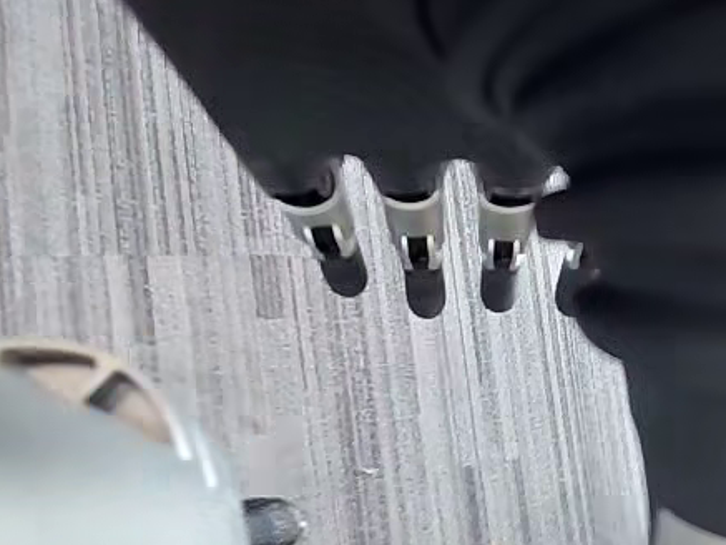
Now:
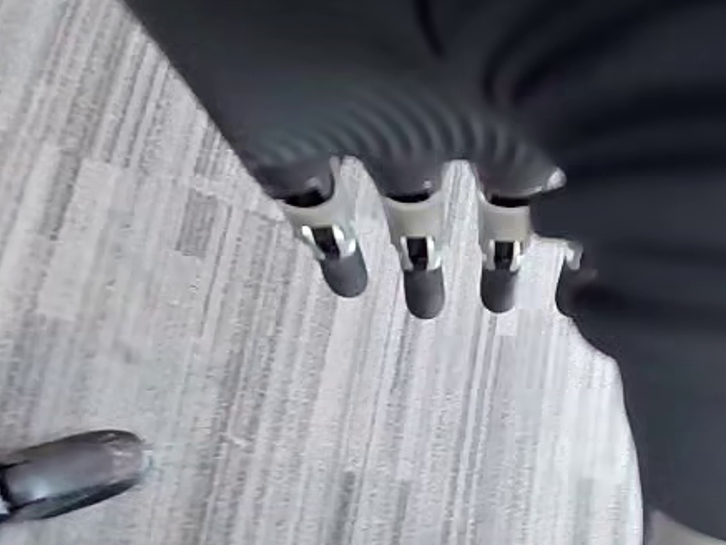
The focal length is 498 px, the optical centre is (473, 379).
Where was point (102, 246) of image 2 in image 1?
[195, 336]
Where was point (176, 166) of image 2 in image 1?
[229, 237]
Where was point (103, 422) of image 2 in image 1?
[256, 491]
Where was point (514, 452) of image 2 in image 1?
[601, 403]
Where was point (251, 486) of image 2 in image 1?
[393, 505]
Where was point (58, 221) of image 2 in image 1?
[150, 326]
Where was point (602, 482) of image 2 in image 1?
hidden
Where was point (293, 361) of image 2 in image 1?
[390, 385]
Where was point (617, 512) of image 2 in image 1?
hidden
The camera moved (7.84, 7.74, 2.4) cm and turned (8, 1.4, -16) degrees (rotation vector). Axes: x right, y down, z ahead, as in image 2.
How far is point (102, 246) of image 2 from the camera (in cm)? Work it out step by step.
Same point in image 1: (195, 336)
Lens distortion: small
Without the rotation = (195, 336) rotated by (-8, -1.4, 16) degrees = (196, 328)
Parallax in x = 196 - 102 = 94 px
Pixels from centre = 196 - 473 = -277 px
Depth = (focal length * move right - pixels from centre * move ahead) / parallax = (498 * 7.84 - (-277) * 2.4) / 94 = (3904.32 - (-664.8)) / 94 = 4569.12 / 94 = 48.6 cm
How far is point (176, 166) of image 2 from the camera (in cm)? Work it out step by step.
Same point in image 1: (229, 237)
Lens distortion: small
Without the rotation = (229, 237) rotated by (-8, -1.4, 16) degrees = (262, 247)
Parallax in x = 262 - 176 = 86 px
Pixels from centre = 262 - 473 = -211 px
Depth = (focal length * move right - pixels from centre * move ahead) / parallax = (498 * 7.84 - (-211) * 2.4) / 86 = (3904.32 - (-506.4)) / 86 = 4410.72 / 86 = 51.3 cm
